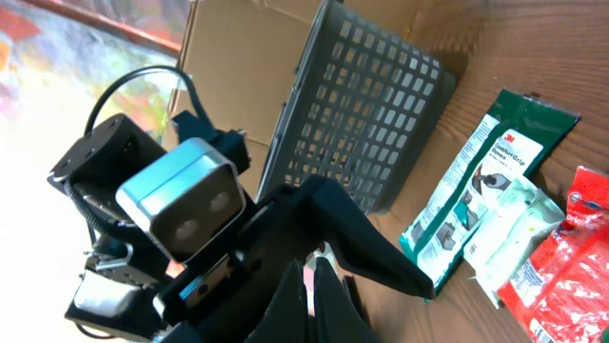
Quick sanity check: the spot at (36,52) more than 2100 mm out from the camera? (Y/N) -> N
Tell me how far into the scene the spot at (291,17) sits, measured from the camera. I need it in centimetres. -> Looks like 85.9 cm.
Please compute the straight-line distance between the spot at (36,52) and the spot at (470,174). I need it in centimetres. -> Around 118.5 cm.
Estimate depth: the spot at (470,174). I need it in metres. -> Close to 0.428 m.
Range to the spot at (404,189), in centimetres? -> It's about 63.2 cm away.
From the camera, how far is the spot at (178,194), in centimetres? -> 11.8 cm.
